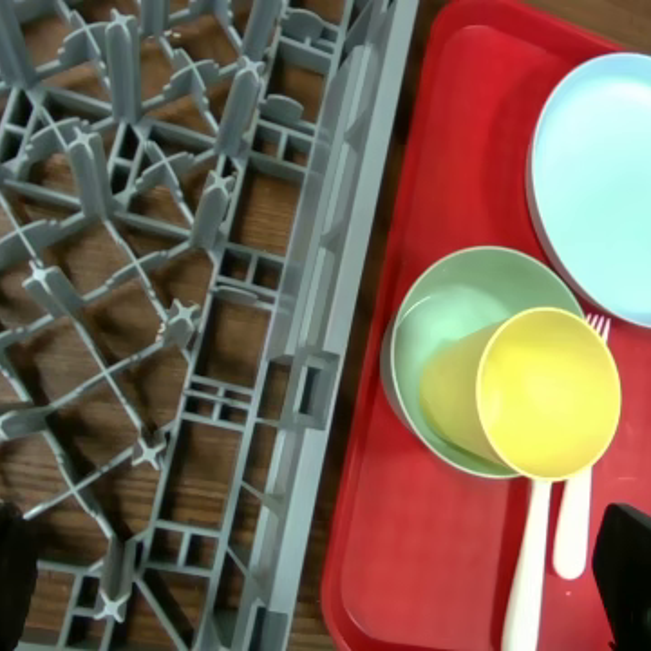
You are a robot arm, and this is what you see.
1. Which side should I shove the yellow cup from, right or left, so it slides out of the frame across the closer side edge?
Left.
2. Panning which way, left or right, would be a mistake if you want the red tray near <429, 521> centred in the shot?
Left.
3. Where should a robot be, right or left of the yellow cup, to pull it away from the side edge of the picture it's nearest?
Left.
